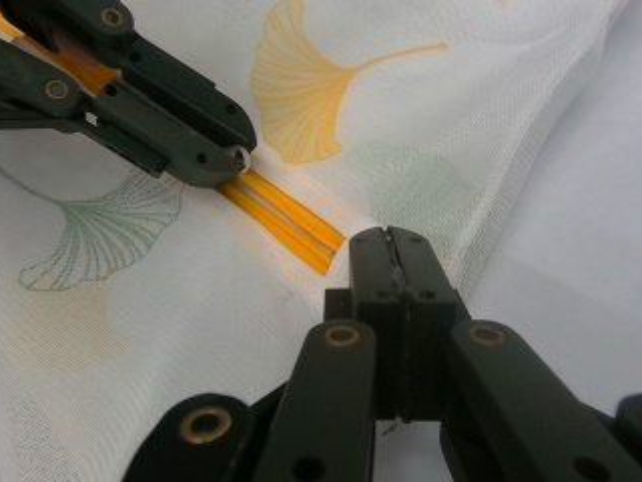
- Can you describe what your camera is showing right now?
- Two dark grippers are over a pale cloth printed with fan-shaped leaves, and the one at the upper left is holding something orange with two prongs.
- In the actual world, the cloth located at (173,302) is how far from the surface at (536,99)? Answer in mm. A rough figure will do. Say it as you would aloud.
- One hundred eighteen millimetres.
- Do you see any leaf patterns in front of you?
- Yes, fan-shaped ones.
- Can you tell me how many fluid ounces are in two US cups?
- Two US cups hold 16 US fluid ounces.
